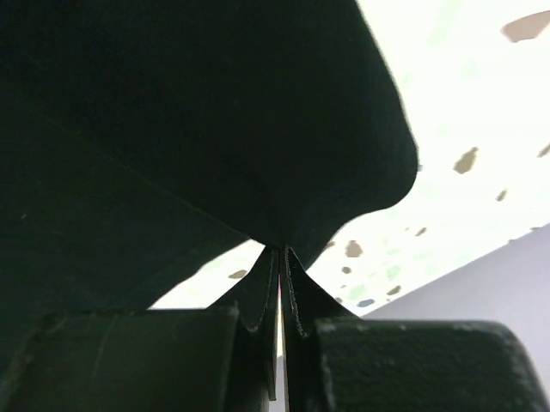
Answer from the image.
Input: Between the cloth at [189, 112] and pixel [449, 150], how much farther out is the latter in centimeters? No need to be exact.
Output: 5
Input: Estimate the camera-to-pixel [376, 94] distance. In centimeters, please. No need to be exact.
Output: 16
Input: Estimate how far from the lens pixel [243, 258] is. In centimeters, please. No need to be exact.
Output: 21
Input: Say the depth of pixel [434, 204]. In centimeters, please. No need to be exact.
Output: 22
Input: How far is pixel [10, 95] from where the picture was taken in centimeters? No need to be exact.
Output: 12
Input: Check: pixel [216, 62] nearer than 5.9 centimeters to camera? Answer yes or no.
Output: No.
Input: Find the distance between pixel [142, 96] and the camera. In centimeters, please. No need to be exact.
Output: 13
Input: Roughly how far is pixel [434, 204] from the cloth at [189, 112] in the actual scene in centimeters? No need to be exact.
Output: 16
